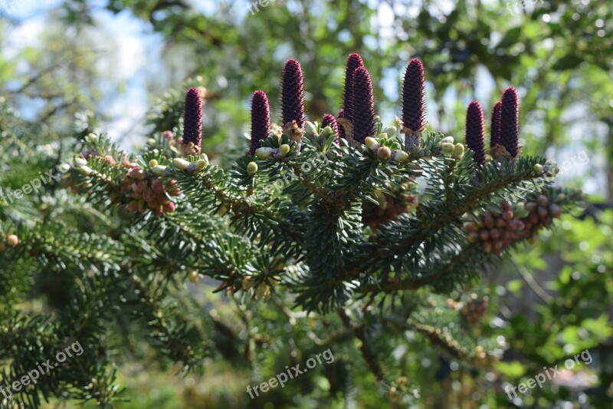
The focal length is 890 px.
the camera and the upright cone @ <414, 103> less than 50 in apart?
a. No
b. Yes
b

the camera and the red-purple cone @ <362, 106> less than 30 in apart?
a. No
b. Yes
b

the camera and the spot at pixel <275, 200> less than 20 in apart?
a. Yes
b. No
b

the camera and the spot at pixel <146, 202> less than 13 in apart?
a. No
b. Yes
a

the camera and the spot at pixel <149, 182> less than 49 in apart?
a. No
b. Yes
b

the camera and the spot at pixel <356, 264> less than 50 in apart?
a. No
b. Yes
b

